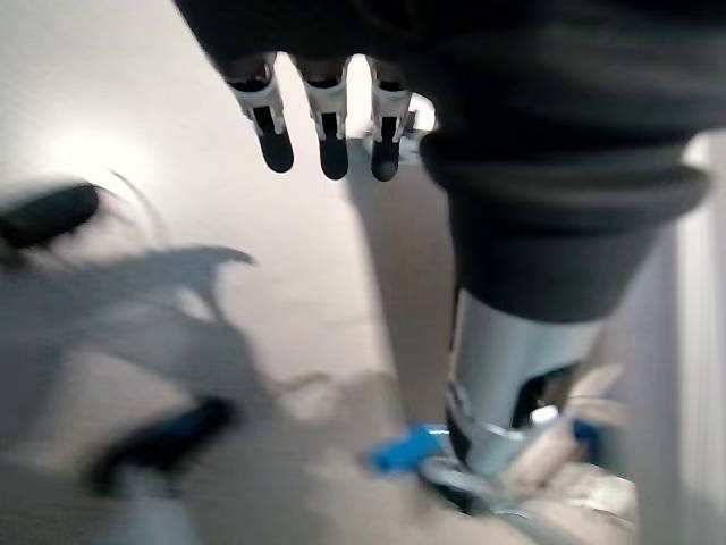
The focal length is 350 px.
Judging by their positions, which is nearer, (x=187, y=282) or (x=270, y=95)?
(x=270, y=95)

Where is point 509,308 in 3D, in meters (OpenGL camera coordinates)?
(0.029, -0.004, -0.076)

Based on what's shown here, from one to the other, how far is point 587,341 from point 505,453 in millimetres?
50

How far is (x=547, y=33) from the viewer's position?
0.045m

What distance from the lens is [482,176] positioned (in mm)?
61

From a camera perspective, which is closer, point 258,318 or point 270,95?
point 270,95

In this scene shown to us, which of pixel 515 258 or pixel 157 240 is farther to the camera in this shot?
pixel 157 240

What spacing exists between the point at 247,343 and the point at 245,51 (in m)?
0.543

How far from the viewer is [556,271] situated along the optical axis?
66mm

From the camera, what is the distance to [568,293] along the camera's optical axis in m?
0.069

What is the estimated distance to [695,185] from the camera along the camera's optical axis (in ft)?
0.182

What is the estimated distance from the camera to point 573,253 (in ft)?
0.207

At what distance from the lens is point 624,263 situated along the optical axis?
6.5 cm

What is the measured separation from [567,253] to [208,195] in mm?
560

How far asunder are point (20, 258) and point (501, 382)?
598 millimetres

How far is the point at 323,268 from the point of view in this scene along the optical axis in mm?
608

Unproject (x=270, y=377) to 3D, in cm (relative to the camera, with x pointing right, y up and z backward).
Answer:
(-16.9, -14.3, -58.9)

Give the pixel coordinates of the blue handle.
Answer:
(399, 449)
